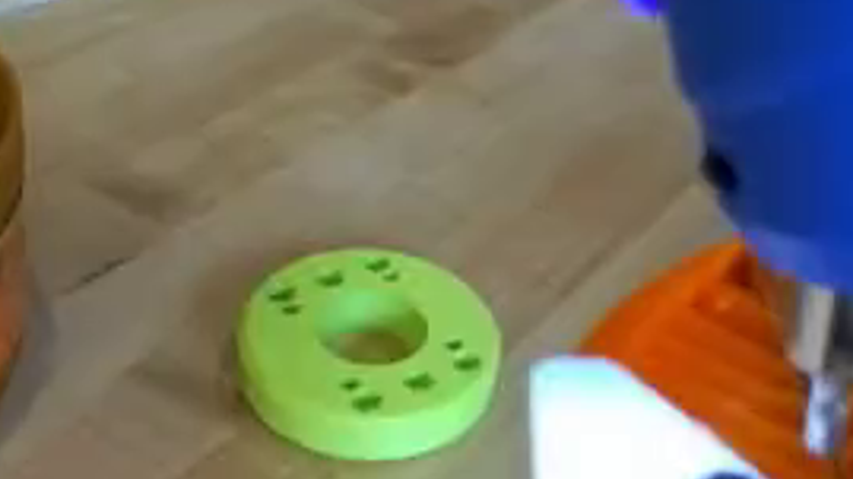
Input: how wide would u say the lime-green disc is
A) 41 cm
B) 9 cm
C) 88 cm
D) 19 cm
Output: B
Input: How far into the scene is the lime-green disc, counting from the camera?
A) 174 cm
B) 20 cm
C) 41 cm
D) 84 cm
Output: C
